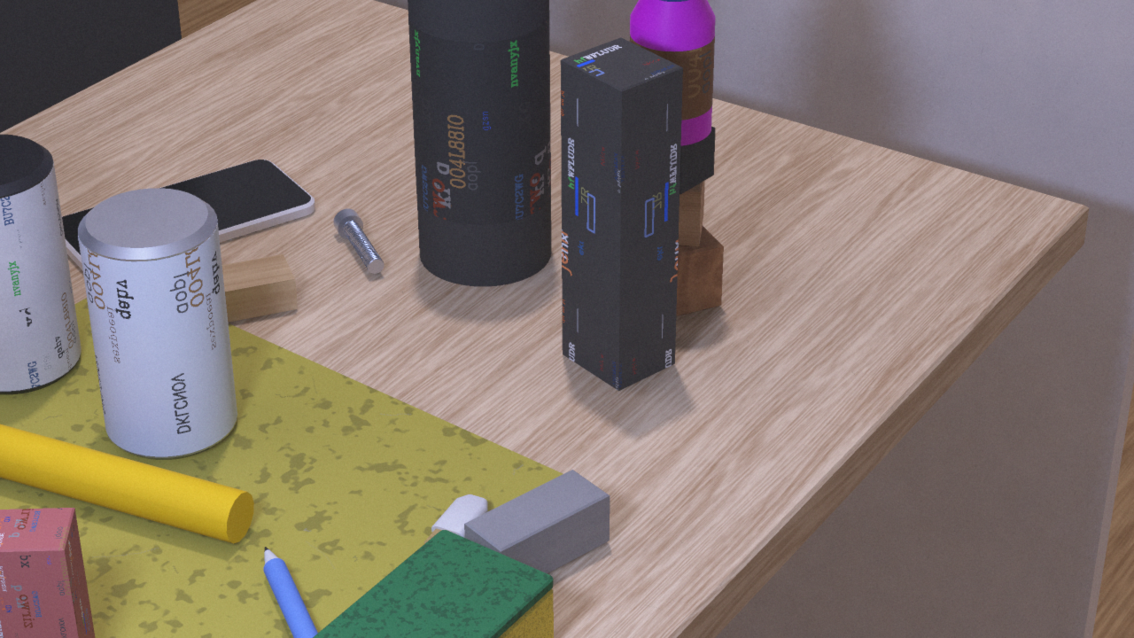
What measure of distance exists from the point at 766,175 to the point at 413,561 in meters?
0.463

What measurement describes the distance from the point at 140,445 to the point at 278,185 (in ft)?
0.899

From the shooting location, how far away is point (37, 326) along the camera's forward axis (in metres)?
1.110

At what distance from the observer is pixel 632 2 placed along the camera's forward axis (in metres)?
1.539

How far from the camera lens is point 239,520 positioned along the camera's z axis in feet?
3.340

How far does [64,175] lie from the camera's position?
1332 millimetres

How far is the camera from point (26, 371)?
1.119 meters

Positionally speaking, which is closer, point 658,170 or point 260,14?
point 658,170

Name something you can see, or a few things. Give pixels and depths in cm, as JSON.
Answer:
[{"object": "box", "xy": [620, 210], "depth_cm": 107.2}, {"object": "bolt", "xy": [358, 238], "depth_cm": 124.2}]

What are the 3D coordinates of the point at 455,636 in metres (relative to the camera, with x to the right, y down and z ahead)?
(-0.047, 0.133, 0.911)

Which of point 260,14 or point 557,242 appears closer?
point 557,242

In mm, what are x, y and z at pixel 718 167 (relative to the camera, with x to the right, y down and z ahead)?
(93, -93, 1337)

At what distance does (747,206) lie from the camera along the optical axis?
129.6 cm

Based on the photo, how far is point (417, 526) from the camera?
103.3cm

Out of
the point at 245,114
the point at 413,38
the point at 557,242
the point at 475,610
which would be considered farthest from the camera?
the point at 245,114

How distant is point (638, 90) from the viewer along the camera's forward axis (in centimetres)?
104.5

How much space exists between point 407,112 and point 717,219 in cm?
23.7

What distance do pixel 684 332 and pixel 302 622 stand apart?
0.311m
